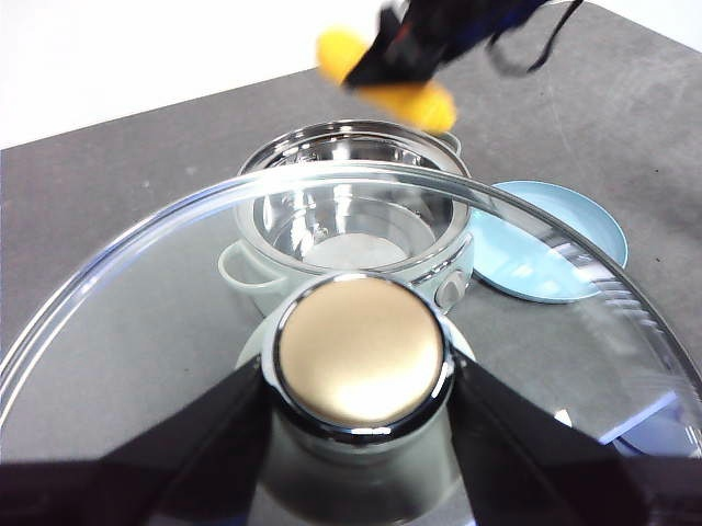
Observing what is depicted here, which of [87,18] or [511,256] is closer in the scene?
[511,256]

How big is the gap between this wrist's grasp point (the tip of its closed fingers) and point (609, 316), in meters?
0.09

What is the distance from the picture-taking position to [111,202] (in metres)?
0.69

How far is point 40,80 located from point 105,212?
0.25 m

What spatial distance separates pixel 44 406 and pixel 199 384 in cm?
14.6

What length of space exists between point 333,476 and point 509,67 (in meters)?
0.95

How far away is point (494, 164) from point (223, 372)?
18.72 inches

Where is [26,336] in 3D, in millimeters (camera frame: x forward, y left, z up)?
(153, 102, -23)

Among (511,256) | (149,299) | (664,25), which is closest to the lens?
(149,299)

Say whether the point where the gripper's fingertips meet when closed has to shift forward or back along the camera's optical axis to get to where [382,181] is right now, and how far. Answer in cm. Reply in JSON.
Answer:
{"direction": "forward", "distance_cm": 7.7}

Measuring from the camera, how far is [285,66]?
3.020 feet

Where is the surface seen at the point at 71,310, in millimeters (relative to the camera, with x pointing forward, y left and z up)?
(161, 92, -15)

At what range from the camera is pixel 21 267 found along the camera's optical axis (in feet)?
2.00

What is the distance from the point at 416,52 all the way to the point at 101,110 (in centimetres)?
65.0

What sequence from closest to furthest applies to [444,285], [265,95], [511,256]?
1. [444,285]
2. [511,256]
3. [265,95]

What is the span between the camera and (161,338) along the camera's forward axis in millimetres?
524

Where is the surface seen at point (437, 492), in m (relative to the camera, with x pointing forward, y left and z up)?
(0.113, -0.018, -0.052)

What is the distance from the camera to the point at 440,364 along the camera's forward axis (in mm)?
100

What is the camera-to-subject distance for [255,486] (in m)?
0.11

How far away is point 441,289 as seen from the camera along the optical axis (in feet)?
1.48

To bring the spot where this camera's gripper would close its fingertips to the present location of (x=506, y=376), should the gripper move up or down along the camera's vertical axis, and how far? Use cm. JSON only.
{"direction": "down", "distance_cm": 8.6}

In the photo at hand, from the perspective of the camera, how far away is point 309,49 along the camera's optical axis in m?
0.92

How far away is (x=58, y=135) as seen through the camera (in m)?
0.81

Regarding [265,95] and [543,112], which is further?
[265,95]

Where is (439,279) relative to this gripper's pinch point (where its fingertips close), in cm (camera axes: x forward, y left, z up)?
(30.7, -7.1, 1.2)

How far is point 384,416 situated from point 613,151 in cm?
77.0

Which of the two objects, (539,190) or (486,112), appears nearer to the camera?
(539,190)
